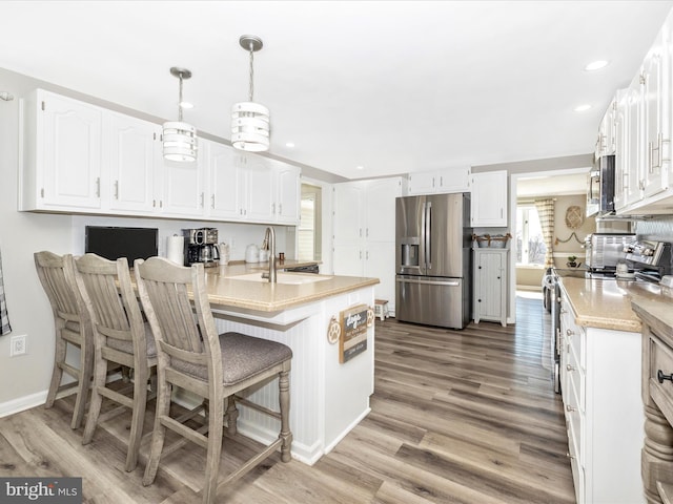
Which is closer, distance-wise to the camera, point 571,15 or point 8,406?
point 571,15

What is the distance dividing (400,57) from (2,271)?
301cm

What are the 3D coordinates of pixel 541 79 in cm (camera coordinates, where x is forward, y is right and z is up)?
(245, 147, 124)

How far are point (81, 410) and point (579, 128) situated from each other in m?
4.82

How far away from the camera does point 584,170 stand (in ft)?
14.4

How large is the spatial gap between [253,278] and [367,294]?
816 millimetres

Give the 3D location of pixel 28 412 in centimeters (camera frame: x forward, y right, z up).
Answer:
(234, -211, -110)

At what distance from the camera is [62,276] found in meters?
2.12

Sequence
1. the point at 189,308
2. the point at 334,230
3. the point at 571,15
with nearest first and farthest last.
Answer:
the point at 189,308
the point at 571,15
the point at 334,230

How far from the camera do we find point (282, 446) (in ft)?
5.94

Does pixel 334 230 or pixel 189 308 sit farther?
pixel 334 230

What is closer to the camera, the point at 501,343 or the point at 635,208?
the point at 635,208

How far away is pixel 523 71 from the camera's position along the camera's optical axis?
2.35 metres

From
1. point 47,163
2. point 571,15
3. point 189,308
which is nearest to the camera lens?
point 189,308

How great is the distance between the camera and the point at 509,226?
4.80 m

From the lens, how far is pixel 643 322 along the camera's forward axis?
3.82 ft

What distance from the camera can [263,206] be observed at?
3963mm

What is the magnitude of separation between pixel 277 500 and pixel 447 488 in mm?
808

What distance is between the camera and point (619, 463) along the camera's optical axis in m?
1.24

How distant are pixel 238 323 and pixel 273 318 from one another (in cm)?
62

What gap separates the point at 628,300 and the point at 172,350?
2152 millimetres

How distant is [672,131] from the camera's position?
1270mm

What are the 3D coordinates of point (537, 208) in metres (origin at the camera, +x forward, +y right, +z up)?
(8.09, 4.78, 1.04)
